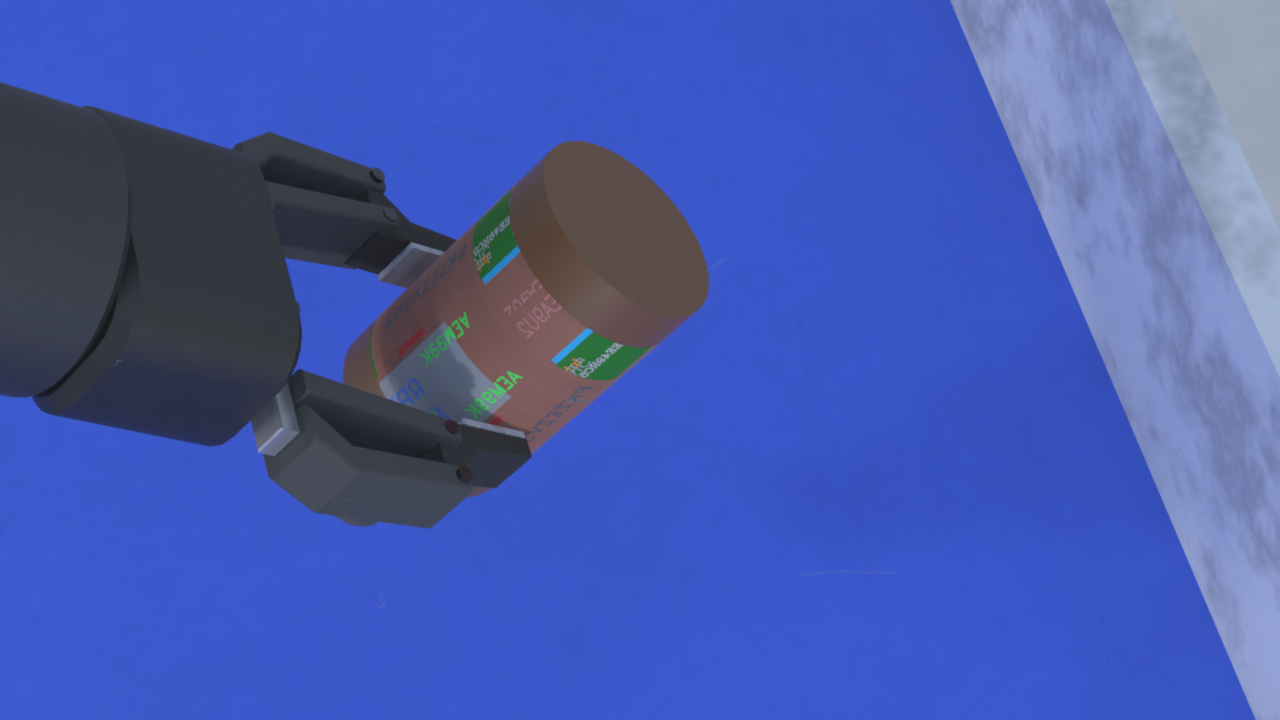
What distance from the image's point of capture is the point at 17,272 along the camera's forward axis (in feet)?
1.688

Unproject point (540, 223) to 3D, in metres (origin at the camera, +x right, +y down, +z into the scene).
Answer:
(-0.026, -0.036, 0.602)

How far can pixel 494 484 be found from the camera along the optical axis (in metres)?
0.637

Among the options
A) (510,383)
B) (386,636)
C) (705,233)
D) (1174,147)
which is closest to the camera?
(510,383)

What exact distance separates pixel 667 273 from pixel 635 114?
0.253 metres

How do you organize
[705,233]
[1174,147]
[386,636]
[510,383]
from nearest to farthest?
[510,383]
[1174,147]
[386,636]
[705,233]

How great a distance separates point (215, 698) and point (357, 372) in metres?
0.167

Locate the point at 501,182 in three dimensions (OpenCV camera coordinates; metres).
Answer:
(-0.052, -0.067, 0.850)

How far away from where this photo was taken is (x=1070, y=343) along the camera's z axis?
819 mm

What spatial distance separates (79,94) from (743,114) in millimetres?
255

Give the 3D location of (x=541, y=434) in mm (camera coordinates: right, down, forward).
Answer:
(-28, 21, 641)

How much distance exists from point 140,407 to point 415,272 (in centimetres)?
12.5

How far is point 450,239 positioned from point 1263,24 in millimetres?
1446

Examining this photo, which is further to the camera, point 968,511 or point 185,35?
point 185,35

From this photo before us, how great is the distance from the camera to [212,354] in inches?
21.69

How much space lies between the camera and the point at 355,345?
25.82 inches

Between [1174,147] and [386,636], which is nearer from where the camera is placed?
[1174,147]

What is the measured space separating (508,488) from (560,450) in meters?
0.023

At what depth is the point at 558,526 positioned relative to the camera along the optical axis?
78.6 cm

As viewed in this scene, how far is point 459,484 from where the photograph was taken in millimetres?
598

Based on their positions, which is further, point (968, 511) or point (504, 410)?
point (968, 511)

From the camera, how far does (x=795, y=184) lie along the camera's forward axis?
85.0 centimetres

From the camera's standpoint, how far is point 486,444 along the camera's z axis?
0.620m
